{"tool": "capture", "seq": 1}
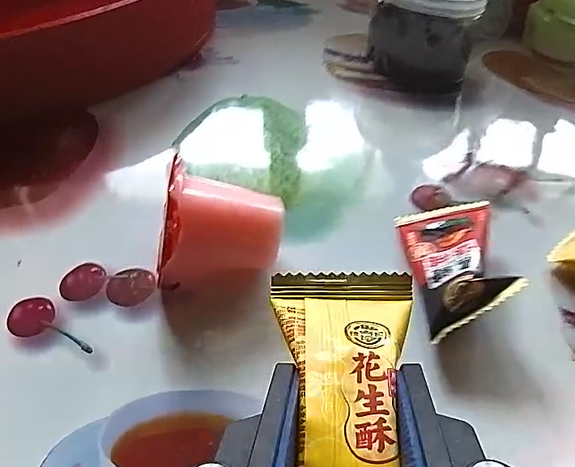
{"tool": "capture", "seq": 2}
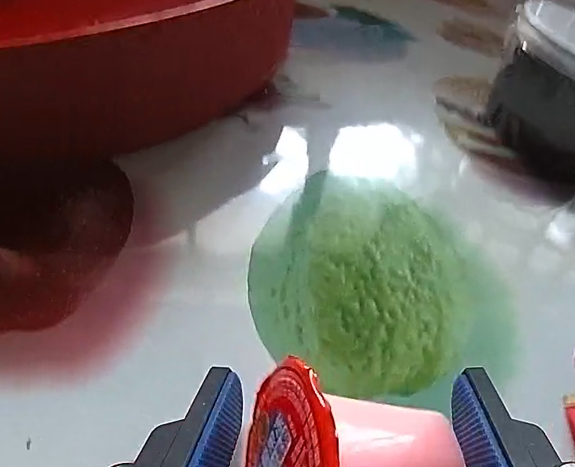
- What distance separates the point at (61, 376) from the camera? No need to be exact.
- About 127 millimeters
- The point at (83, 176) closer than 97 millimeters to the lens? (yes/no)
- No
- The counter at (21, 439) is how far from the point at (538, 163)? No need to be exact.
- About 232 millimeters
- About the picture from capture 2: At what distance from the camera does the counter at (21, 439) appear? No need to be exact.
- About 113 millimeters
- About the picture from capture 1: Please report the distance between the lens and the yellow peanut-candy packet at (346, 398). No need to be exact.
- About 108 millimeters
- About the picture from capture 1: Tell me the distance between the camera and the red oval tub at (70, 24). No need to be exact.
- About 221 millimeters
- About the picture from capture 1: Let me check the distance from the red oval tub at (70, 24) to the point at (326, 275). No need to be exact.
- About 190 millimeters
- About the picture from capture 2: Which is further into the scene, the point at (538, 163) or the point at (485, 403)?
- The point at (538, 163)
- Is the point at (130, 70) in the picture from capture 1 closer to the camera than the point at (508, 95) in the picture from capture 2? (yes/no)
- No
